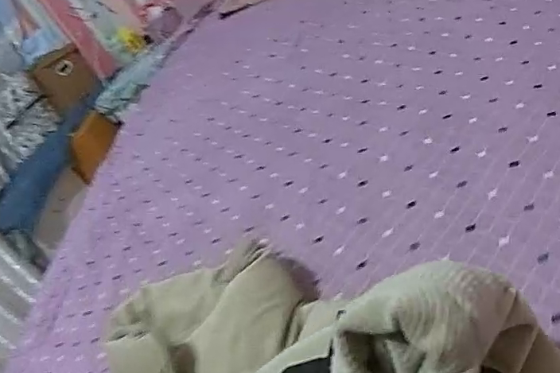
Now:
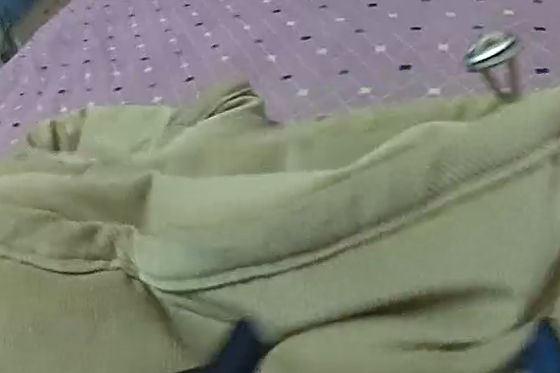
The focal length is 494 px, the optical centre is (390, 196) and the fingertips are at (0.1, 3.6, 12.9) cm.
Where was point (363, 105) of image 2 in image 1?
[343, 221]
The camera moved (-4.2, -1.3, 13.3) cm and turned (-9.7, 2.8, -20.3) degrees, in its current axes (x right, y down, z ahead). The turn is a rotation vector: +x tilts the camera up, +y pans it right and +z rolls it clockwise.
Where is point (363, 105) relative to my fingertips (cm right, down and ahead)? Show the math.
Same point in image 1: (343, 221)
Lens distortion: small
Without the rotation = (343, 221) rotated by (9.7, -2.8, 20.3) degrees = (327, 116)
Parallax in x = 327 - 363 = -36 px
Pixels from centre = 327 - 390 = -63 px
Depth = (focal length * move right - pixels from centre * move ahead) / parallax = (494 * (-4.2) - (-63) * 13.3) / (-36) = (-2074.8 - (-837.9)) / (-36) = -1236.9 / (-36) = 34.4 cm
Right of the camera = (x - centre x) * depth / focal length = (363 - 390) * 34.4 / 494 = -1.9 cm
Down from the camera = (y - centre y) * depth / focal length = (105 - 196) * 34.4 / 494 = -6.3 cm
From the fingertips = (right, down, depth) - fingertips = (-1.9, -6.3, 34.4) - (0.1, 3.6, 12.9) = (-2.0, -9.9, 21.5) cm
Is that point where the fingertips would close? no
